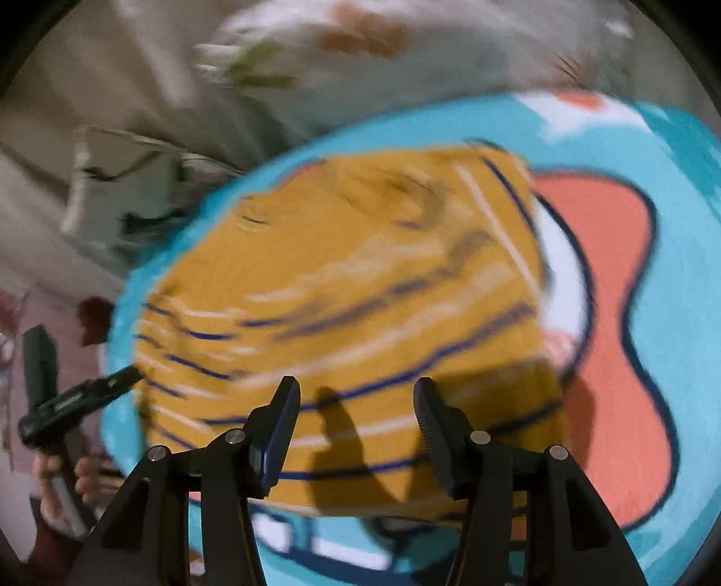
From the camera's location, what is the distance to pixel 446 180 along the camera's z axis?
0.172m

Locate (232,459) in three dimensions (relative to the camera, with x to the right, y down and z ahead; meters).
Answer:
(-0.036, 0.043, 0.065)

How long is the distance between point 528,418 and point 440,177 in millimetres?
161

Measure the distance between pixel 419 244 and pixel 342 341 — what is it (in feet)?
0.253

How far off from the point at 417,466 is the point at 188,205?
490 mm

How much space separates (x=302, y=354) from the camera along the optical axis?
17.6 cm

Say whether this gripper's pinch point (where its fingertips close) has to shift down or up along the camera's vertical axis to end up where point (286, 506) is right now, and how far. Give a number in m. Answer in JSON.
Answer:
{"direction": "down", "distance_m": 0.081}

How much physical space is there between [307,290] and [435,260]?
9.2 centimetres

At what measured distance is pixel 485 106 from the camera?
19.5 centimetres

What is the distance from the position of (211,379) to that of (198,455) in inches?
6.46

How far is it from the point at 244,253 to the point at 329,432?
0.592 feet

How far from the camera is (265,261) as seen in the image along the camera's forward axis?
22.6 cm

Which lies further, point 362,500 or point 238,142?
point 238,142

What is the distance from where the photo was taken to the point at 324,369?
0.164m

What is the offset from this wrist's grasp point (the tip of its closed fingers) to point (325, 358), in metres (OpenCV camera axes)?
(-0.022, -0.006, 0.037)

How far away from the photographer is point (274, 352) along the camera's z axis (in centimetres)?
18.9

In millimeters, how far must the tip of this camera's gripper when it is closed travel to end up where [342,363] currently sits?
32

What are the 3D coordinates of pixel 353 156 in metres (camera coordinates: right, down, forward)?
(-0.005, -0.141, 0.231)

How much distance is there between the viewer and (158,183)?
12.42 inches

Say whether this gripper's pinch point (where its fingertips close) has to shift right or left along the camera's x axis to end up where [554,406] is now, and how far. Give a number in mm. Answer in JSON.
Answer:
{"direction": "right", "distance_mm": 86}

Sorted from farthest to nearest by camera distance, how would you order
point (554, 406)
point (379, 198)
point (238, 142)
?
1. point (238, 142)
2. point (379, 198)
3. point (554, 406)

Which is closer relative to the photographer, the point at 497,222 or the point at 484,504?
the point at 484,504

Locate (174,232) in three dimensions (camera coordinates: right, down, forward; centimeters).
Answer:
(-34.7, -14.1, 42.2)

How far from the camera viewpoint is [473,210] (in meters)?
0.155

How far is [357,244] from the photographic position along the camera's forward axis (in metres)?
0.192

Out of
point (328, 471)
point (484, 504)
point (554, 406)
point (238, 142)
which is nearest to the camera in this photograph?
point (484, 504)

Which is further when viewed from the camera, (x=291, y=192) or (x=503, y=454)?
(x=291, y=192)
